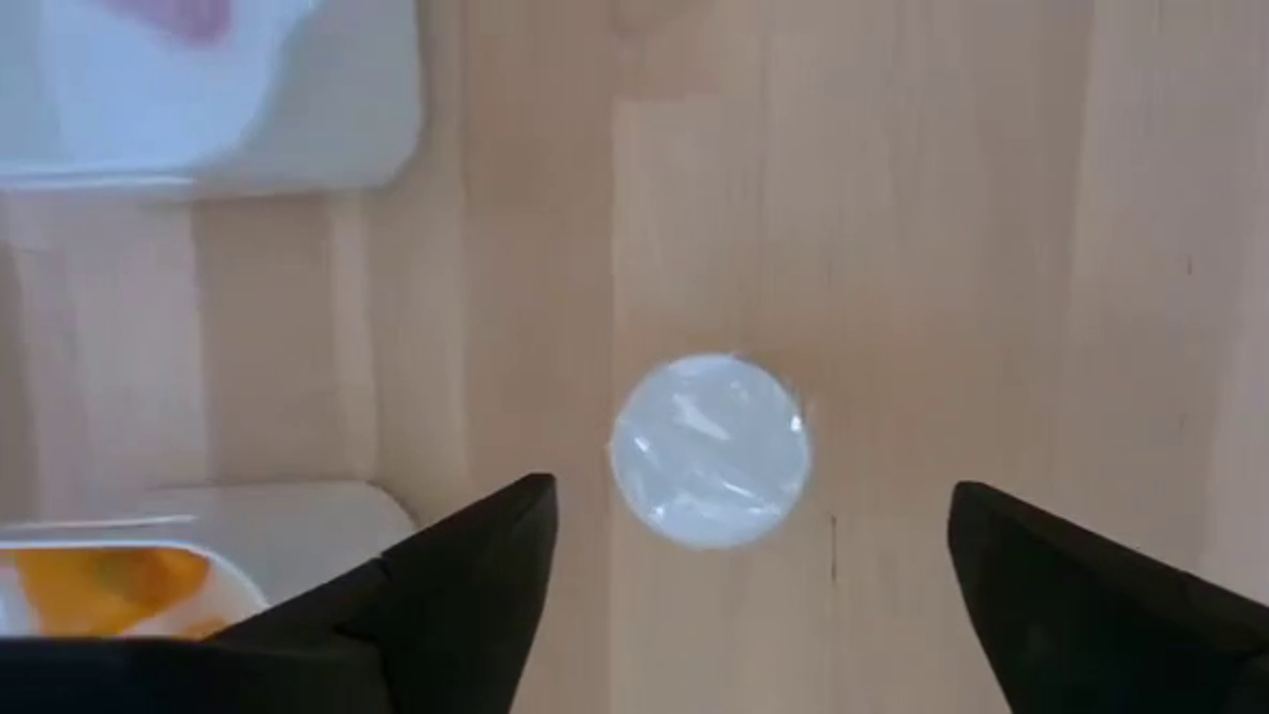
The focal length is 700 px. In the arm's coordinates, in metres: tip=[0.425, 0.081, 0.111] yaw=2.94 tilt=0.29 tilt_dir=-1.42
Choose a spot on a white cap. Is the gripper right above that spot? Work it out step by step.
White cap: pixel (708, 453)
Where the gripper would land: (759, 462)
Error right in the picture ≈ -0.012 m
Error up in the picture ≈ 0.003 m
Picture right, in the arm's axes = (cos(yaw), sin(yaw)) = (cos(2.94), sin(2.94)) = (-0.980, 0.200)
Picture up, in the arm's axes = (-sin(yaw), cos(yaw)) = (-0.200, -0.980)
Move = error right · picture right + error up · picture up = -0.012 · (-0.980, 0.200) + 0.003 · (-0.200, -0.980) = (0.011, -0.005) m
New position = tip + move = (0.425, 0.081) + (0.011, -0.005) = (0.436, 0.076) m
Length of the move = √(0.011² + (-0.005)²) = 0.012 m
Lined up (within 0.02 m)? 0.012 < 0.02, so yes
